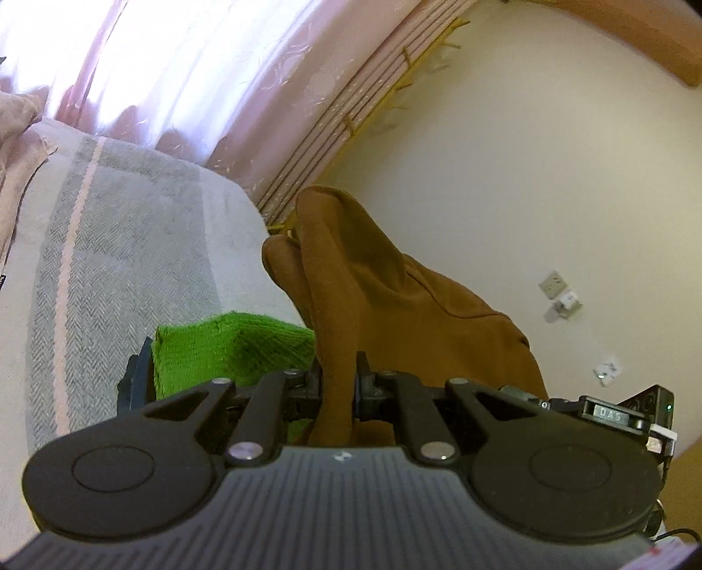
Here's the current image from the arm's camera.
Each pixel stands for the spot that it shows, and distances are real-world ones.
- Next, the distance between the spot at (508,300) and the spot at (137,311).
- Around 49.8 inches.
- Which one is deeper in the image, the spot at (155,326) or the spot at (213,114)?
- The spot at (213,114).
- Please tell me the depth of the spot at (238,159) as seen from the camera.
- Around 59.3 inches.
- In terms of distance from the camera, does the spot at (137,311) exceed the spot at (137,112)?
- Nope.
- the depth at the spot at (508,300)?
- Around 48.5 inches.
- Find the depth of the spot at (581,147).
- Around 40.5 inches.
